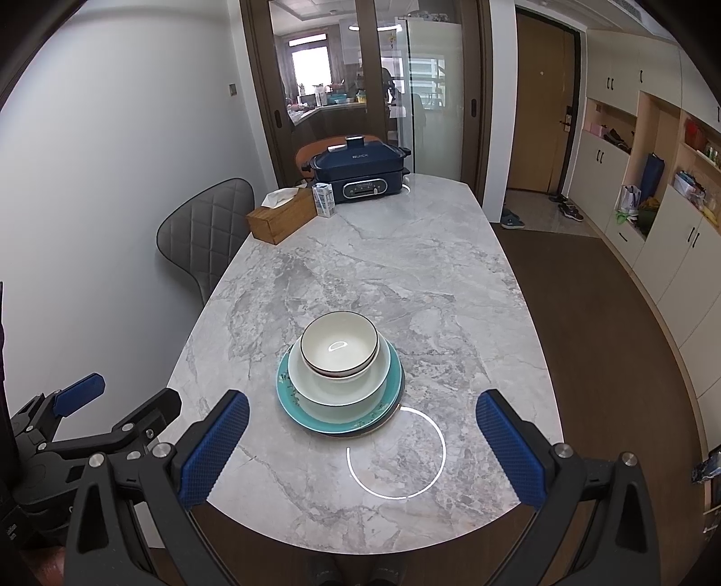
Find the depth of the teal plate located at <289, 401>. Measure in mm. Format: JSON Answer: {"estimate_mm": 440}
Is the pale bowl located at <338, 388> out past 290 millimetres from the camera? Format: JSON Answer: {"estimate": true}
Tell me the distance between the camera and the spot at pixel <490, 356>. Measure in mm. Format: JSON Answer: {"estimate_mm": 499}
Quick one: depth of the white bowl located at <339, 345>? Measure in mm. Format: JSON Answer: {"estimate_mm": 433}
Which is at less depth: the spot at pixel <177, 370> or the spot at pixel <173, 413>? Format: JSON Answer: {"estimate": "spot at pixel <173, 413>"}
Measured from the camera, is the spot at pixel <361, 148> farther than the spot at pixel <270, 190>? Format: JSON Answer: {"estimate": false}
Would the spot at pixel <351, 109> be farther from the viewpoint than the spot at pixel <289, 331>? Format: JSON Answer: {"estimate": true}
